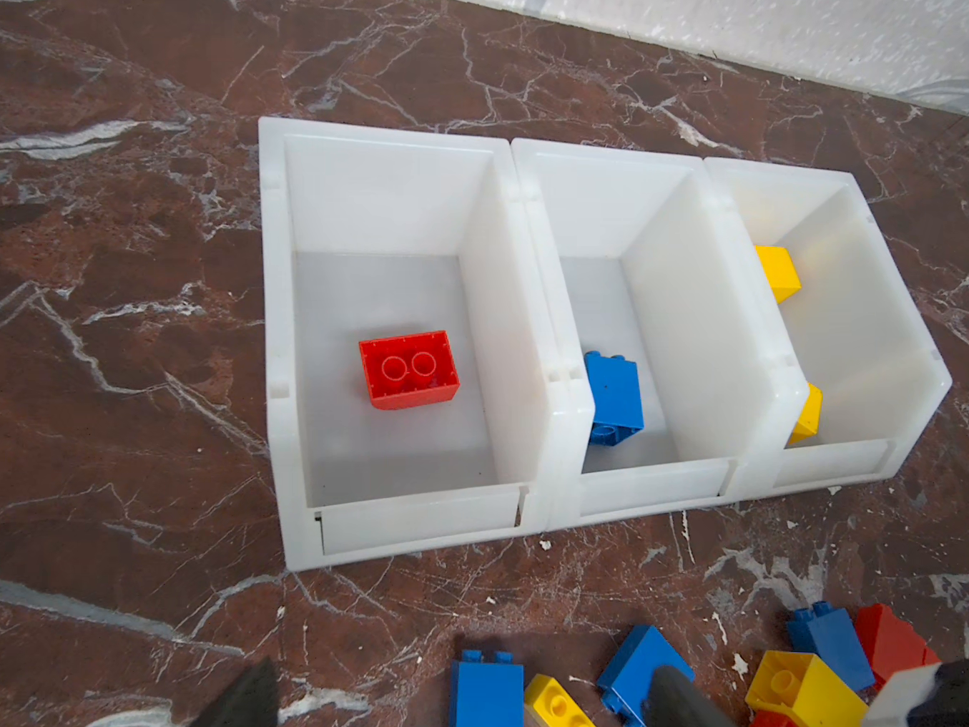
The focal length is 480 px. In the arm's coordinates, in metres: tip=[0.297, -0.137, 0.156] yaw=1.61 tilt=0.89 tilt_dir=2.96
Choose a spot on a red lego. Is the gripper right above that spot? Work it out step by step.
Red lego: pixel (407, 366)
Where the gripper would land: (378, 659)
Error right in the picture ≈ 0.006 m
Error up in the picture ≈ 0.133 m
Picture right, in the arm's axes = (cos(yaw), sin(yaw)) = (cos(1.61), sin(1.61)) = (-0.039, 0.999)
Picture up, in the arm's axes = (-sin(yaw), cos(yaw)) = (-0.999, -0.039)
Move = error right × picture right + error up × picture up = 0.006 × (-0.039, 0.999) + 0.133 × (-0.999, -0.039) = (-0.133, 0.001) m
New position = tip + move = (0.297, -0.137) + (-0.133, 0.001) = (0.164, -0.136) m
Distance to move = √((-0.133)² + 0.001²) = 0.133 m
Lined up (within 0.02 m)? 0.133 ≥ 0.02, so no
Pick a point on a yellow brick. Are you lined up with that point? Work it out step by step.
Yellow brick: pixel (551, 705)
Where the gripper would land: (378, 659)
Error right in the picture ≈ 0.076 m
Error up in the picture ≈ -0.018 m
Picture right, in the arm's axes = (cos(yaw), sin(yaw)) = (cos(1.61), sin(1.61)) = (-0.039, 0.999)
Picture up, in the arm's axes = (-sin(yaw), cos(yaw)) = (-0.999, -0.039)
Move = error right × picture right + error up × picture up = 0.076 × (-0.039, 0.999) + (-0.018) × (-0.999, -0.039) = (0.015, 0.077) m
New position = tip + move = (0.297, -0.137) + (0.015, 0.077) = (0.312, -0.060) m
Distance to move = √(0.015² + 0.077²) = 0.078 m
Lined up (within 0.02 m)? 0.078 ≥ 0.02, so no
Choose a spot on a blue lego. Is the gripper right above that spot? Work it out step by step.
Blue lego: pixel (646, 652)
Where the gripper would land: (378, 659)
Error right in the picture ≈ 0.132 m
Error up in the picture ≈ 0.002 m
Picture right, in the arm's axes = (cos(yaw), sin(yaw)) = (cos(1.61), sin(1.61)) = (-0.039, 0.999)
Picture up, in the arm's axes = (-sin(yaw), cos(yaw)) = (-0.999, -0.039)
Move = error right × picture right + error up × picture up = 0.132 × (-0.039, 0.999) + 0.002 × (-0.999, -0.039) = (-0.007, 0.132) m
New position = tip + move = (0.297, -0.137) + (-0.007, 0.132) = (0.290, -0.005) m
Distance to move = √((-0.007)² + 0.132²) = 0.132 m
Lined up (within 0.02 m)? 0.132 ≥ 0.02, so no
